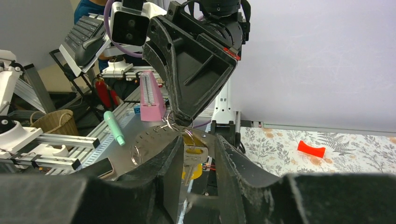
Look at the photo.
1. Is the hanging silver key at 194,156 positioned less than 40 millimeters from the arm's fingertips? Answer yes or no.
Yes
